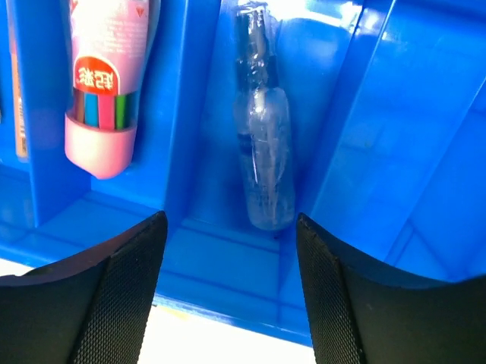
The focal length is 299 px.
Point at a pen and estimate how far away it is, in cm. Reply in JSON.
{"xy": [263, 152], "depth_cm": 17.8}
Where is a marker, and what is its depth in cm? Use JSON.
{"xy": [103, 84], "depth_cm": 16.1}
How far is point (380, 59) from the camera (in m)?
0.17
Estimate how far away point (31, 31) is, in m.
0.15
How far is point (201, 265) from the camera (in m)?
0.20
